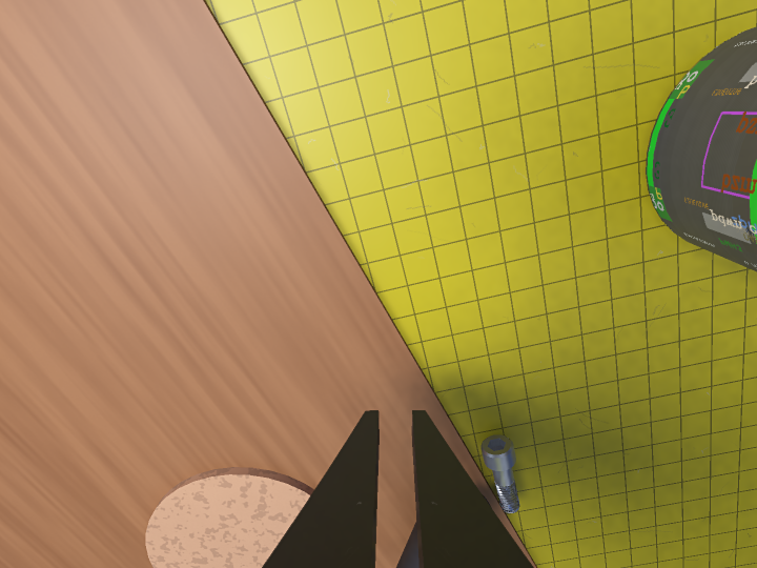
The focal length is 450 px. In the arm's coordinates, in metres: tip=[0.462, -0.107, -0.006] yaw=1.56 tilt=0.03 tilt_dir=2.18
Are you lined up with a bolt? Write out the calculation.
Bolt: at (500, 466)
Spot straight below the gripper: (392, 360)
Offset right in the image ≈ 0.039 m
Offset up in the image ≈ -0.041 m
Image right, in the arm's axes = (cos(yaw), sin(yaw)) = (cos(1.56), sin(1.56)) = (0.011, 1.000)
Image up, in the arm's axes = (-sin(yaw), cos(yaw)) = (-1.000, 0.011)
Move = offset right × image right + offset up × image up = 0.039 × (0.011, 1.000) + (-0.041) × (-1.000, 0.011) = (0.041, 0.039) m
Goal = tip + move = (0.462, -0.107) + (0.041, 0.039) = (0.503, -0.068) m
Length of the move = √(0.041² + 0.039²) = 0.057 m
Lined up (within 0.02 m)? 0.057 ≥ 0.02, so no
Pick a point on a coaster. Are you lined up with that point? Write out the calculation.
Coaster: at (224, 519)
Spot straight below the gripper: (392, 360)
Offset right in the image ≈ -0.071 m
Offset up in the image ≈ -0.073 m
Image right, in the arm's axes = (cos(yaw), sin(yaw)) = (cos(1.56), sin(1.56)) = (0.011, 1.000)
Image up, in the arm's axes = (-sin(yaw), cos(yaw)) = (-1.000, 0.011)
Move = offset right × image right + offset up × image up = -0.071 × (0.011, 1.000) + (-0.073) × (-1.000, 0.011) = (0.072, -0.072) m
Goal = tip + move = (0.462, -0.107) + (0.072, -0.072) = (0.534, -0.179) m
Length of the move = √(0.072² + (-0.072)²) = 0.102 m
Lined up (within 0.02 m)? 0.102 ≥ 0.02, so no
